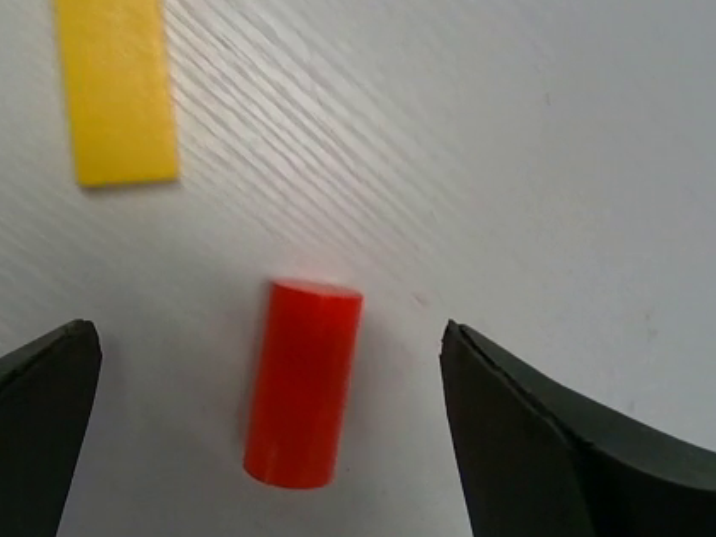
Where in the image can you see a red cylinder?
[306,381]

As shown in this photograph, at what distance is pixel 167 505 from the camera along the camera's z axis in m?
0.181

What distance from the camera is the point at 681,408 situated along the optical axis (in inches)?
8.65

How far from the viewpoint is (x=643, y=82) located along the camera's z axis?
20.4cm

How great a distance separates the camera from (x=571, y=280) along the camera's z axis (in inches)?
8.08

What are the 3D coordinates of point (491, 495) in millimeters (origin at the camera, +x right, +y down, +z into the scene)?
(22, 38, 114)

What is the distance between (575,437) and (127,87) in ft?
0.413

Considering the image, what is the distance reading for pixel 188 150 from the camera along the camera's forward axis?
0.567ft

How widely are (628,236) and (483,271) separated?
0.047 meters

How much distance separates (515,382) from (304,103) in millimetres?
102

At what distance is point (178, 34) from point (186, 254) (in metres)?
0.057

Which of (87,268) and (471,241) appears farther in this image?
(471,241)

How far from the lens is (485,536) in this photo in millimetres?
119

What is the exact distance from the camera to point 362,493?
196 millimetres

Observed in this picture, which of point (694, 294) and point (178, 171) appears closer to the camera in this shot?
point (178, 171)

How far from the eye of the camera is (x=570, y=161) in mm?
201

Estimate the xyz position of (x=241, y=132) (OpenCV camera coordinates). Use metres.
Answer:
(-0.031, -0.036, 0.176)

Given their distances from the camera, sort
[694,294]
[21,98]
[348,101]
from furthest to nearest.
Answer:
1. [694,294]
2. [348,101]
3. [21,98]

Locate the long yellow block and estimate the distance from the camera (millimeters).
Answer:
(106, 23), 154 millimeters
